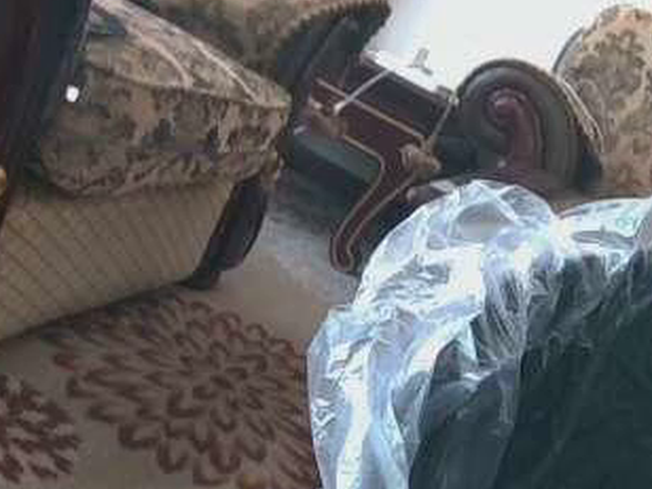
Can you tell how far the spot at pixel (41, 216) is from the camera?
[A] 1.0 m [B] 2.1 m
[A] 1.0 m

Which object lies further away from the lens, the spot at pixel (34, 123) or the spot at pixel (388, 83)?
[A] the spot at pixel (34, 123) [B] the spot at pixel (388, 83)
[B] the spot at pixel (388, 83)

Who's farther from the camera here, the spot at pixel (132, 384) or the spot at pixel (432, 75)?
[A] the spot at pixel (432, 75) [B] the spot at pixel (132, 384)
[A] the spot at pixel (432, 75)

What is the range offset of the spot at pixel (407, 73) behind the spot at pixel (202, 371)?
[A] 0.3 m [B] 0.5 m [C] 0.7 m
[C] 0.7 m

